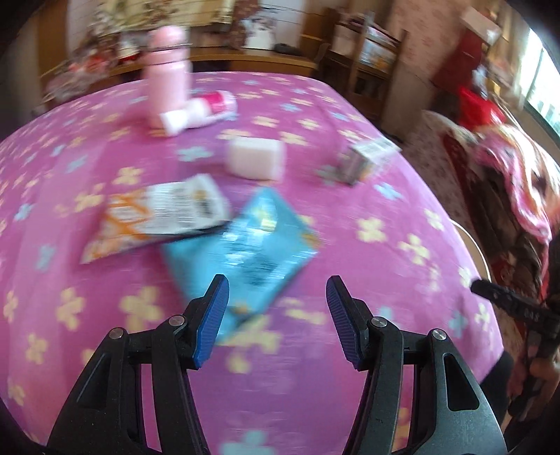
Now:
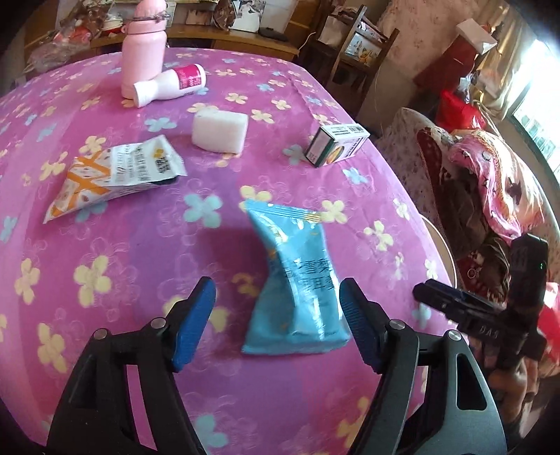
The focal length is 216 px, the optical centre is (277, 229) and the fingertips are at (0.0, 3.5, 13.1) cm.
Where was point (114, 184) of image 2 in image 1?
[158, 231]
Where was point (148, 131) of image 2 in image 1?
[183, 161]
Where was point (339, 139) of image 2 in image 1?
[370, 156]
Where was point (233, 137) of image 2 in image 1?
[268, 164]
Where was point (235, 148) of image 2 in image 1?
[271, 174]
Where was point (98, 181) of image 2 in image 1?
[138, 226]
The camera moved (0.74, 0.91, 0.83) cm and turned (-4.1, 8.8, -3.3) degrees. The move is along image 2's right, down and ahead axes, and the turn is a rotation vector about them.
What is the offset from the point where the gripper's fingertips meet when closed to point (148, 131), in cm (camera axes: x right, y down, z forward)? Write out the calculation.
Same point in image 1: (183, 161)
Lens distortion: too large to triangulate
Depth ≈ 20.9 cm
Right of the camera ≈ -15.6 cm
Down from the camera ≈ -11.9 cm
Offset = (right, down, depth) - fingertips = (-15.6, -11.9, 20.9) - (0.0, 3.5, 13.1) = (-15.6, -15.4, 7.8) cm
If I closed now, would that point be between the fingertips? no
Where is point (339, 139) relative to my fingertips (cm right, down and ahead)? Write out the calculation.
Same point in image 1: (370, 156)
Lens distortion: too large to triangulate
Depth ≈ 23.7 cm
Right of the camera ≈ 7.5 cm
Down from the camera ≈ -10.8 cm
Offset = (right, down, depth) - fingertips = (7.5, -10.8, 23.7) - (0.0, 3.5, 13.1) = (7.5, -14.3, 10.6) cm
If I closed now, would that point be between the fingertips? no
